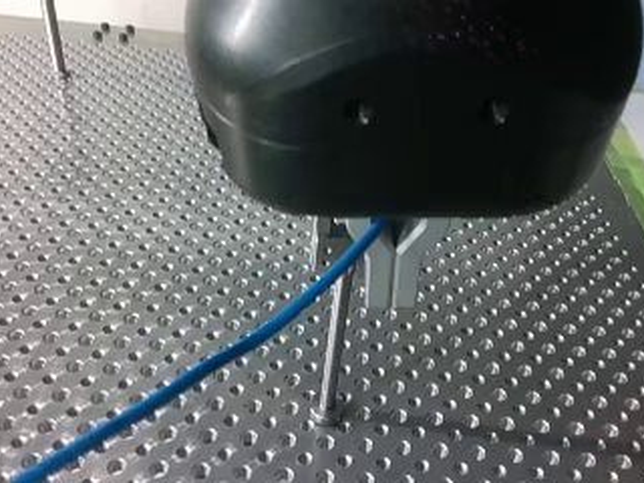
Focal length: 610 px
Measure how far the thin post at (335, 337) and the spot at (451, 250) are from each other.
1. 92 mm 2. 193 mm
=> 2.
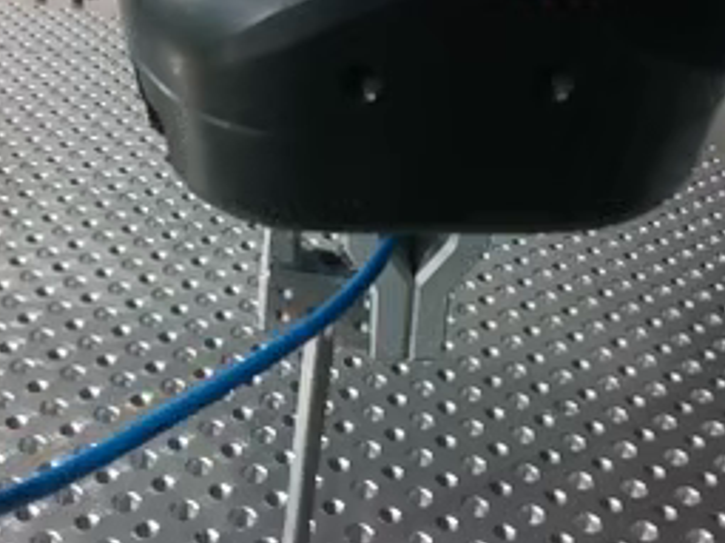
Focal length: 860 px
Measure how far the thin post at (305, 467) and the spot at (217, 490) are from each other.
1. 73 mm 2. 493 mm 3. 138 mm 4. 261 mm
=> 1.
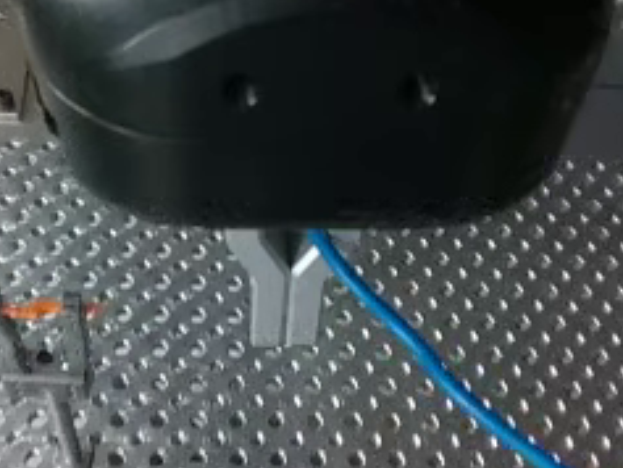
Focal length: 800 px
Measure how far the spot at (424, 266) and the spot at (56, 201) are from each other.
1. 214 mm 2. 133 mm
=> 1.
